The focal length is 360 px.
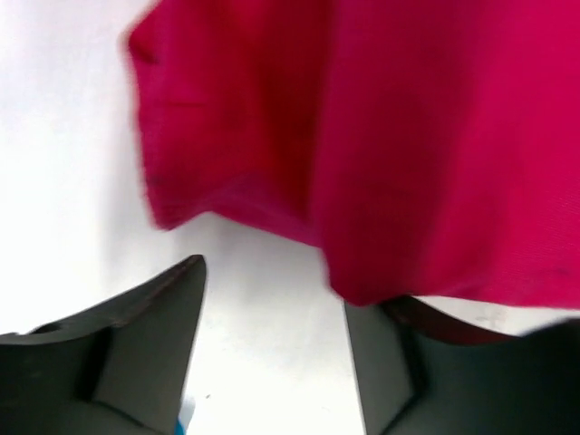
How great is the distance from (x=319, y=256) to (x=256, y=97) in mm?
81

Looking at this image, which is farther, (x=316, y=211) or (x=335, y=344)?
(x=335, y=344)

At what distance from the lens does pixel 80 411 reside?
0.215ft

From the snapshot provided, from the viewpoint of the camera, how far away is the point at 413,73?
0.295 ft

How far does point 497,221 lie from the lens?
0.096m

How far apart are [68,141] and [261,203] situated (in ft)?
0.285

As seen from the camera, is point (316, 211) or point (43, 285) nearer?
point (316, 211)

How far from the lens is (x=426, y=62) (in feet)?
0.294

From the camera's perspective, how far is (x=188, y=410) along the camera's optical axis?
0.710ft

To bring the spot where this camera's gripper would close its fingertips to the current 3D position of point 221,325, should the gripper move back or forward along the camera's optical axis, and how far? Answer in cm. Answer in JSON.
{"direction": "forward", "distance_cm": 3.5}

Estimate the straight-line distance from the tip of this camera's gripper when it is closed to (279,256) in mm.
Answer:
15

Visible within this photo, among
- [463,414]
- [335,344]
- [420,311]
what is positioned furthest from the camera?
[335,344]

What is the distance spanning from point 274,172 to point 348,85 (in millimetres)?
34

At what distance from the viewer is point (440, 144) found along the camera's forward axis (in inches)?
3.63

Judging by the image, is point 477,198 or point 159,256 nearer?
point 477,198

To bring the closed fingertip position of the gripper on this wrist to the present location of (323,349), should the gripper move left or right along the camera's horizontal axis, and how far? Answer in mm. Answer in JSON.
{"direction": "right", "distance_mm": 26}

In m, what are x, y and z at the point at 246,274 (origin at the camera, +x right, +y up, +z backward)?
(-0.019, -0.024, -0.169)

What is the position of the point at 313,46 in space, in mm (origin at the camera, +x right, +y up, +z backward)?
(8, 53, -105)

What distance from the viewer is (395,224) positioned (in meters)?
0.094

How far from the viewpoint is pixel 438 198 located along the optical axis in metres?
0.093

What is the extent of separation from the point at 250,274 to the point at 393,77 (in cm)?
10.9

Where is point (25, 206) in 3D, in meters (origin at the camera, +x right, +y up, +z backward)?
(-0.115, 0.008, -0.154)

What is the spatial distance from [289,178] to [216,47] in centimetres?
4.4

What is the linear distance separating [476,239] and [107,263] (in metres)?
0.155

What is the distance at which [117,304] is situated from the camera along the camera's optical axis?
3.64 inches

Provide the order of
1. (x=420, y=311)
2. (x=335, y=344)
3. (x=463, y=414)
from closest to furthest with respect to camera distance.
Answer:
(x=463, y=414) < (x=420, y=311) < (x=335, y=344)

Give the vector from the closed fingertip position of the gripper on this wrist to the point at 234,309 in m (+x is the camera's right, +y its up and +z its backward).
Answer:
(-0.021, -0.027, -0.030)
